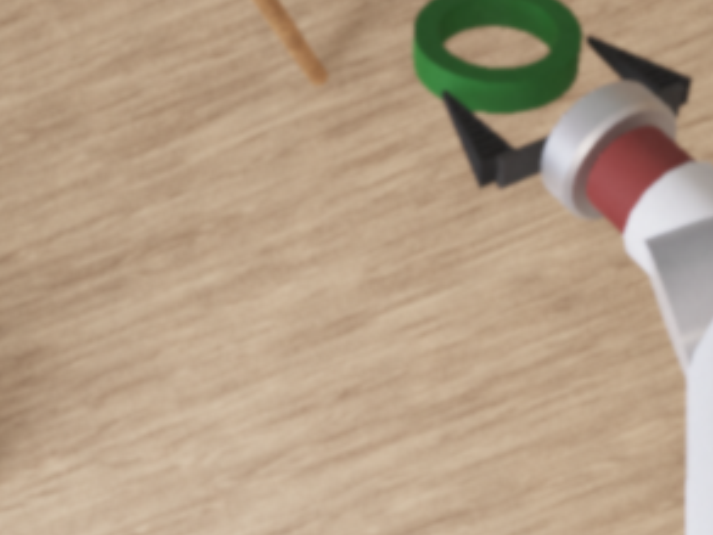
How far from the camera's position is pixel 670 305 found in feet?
2.315

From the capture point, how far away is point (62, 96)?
209.9 cm

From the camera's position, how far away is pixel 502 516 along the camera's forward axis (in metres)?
1.817

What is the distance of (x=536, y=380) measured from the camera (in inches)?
72.78

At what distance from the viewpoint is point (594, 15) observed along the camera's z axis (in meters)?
1.947
